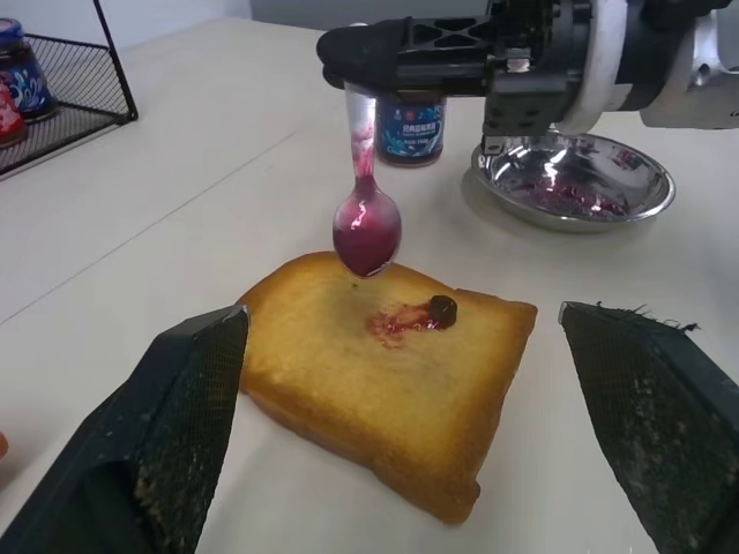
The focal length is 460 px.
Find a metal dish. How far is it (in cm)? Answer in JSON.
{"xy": [574, 176], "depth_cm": 34.8}
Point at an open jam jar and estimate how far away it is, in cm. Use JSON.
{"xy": [412, 122], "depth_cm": 34.5}
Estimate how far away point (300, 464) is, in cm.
19.1
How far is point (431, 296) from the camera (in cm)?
22.9
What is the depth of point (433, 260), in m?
0.291
